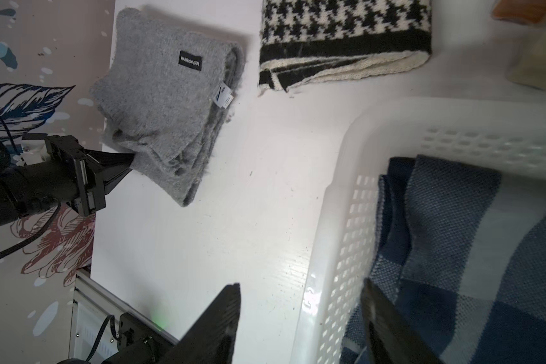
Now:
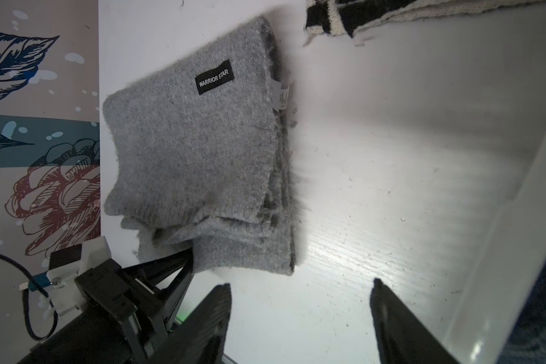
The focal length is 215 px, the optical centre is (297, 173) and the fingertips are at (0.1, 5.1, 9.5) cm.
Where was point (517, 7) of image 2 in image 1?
[379, 76]
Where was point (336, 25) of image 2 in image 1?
[277, 84]
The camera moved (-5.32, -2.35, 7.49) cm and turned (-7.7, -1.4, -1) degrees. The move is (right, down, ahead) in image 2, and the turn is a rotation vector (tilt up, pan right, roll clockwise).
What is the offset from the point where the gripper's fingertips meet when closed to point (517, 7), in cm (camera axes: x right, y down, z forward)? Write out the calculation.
Same point in image 1: (379, 76)
Lens distortion: small
Without the rotation = (379, 76) rotated by (7.7, 1.4, 1) degrees = (394, 39)
Parallax in x = 394 − 517 = -123 px
Pixels from centre = 394 − 297 = 97 px
Depth = (focal length × move right − pixels from centre × move ahead) / parallax = (215 × (-5.32) − 97 × 7.49) / (-123) = (-1143.8 − 726.53) / (-123) = -1870.33 / (-123) = 15.2 cm
Right of the camera ≈ 15.6 cm
Down from the camera ≈ -11.0 cm
Offset = (right, down, depth) − fingertips = (15.6, -11.0, 15.2) − (0.1, 5.1, 9.5) = (15.5, -16.1, 5.7) cm
Between the fingers? no
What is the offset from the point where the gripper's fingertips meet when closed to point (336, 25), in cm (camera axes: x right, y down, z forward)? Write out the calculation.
Same point in image 1: (277, 84)
Lens distortion: small
Without the rotation = (277, 84) rotated by (7.7, 1.4, 1) degrees = (283, 48)
Parallax in x = 283 − 336 = -53 px
Pixels from centre = 283 − 297 = -14 px
Depth = (focal length × move right − pixels from centre × move ahead) / parallax = (215 × (-5.32) − (-14) × 7.49) / (-53) = (-1143.8 − (-104.86)) / (-53) = -1038.94 / (-53) = 19.6 cm
Right of the camera ≈ 3.5 cm
Down from the camera ≈ -12.6 cm
Offset = (right, down, depth) − fingertips = (3.5, -12.6, 19.6) − (0.1, 5.1, 9.5) = (3.4, -17.7, 10.1) cm
Between the fingers? no
